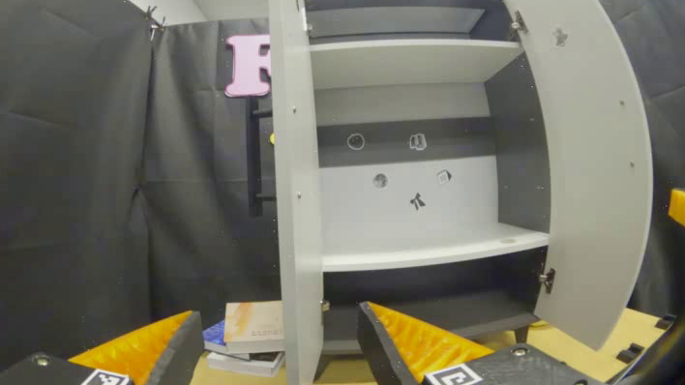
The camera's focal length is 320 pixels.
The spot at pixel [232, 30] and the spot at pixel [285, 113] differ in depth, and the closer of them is the spot at pixel [285, 113].
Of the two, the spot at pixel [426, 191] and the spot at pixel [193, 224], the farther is the spot at pixel [193, 224].
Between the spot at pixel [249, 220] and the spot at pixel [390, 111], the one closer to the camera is the spot at pixel [390, 111].
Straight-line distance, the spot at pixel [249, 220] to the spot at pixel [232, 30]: 97cm.
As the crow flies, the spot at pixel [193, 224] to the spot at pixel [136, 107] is 62cm.
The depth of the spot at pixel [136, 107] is 104cm.
